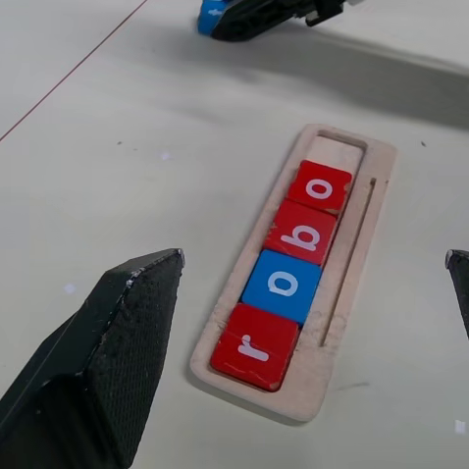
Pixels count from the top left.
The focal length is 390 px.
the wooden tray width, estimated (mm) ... 61
